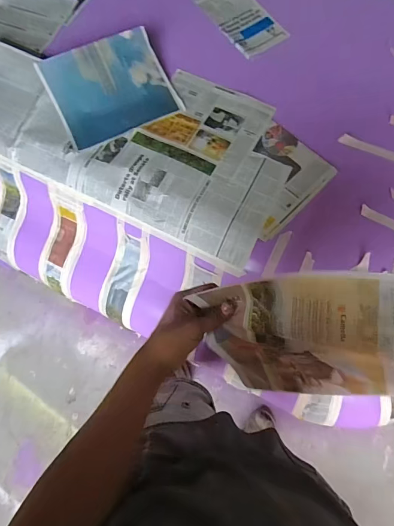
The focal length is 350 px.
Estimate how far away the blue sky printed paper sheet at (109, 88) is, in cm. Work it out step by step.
Endpoints: (55, 107), (160, 64)
Real size ≈ 31.1 cm
Size in pixels = √((160 - 55)² + (107 - 64)²) = 113 px
Distance from the camera = focal length × real size / size in pixels = 350 × 31.1 / 113 = 96.3 cm
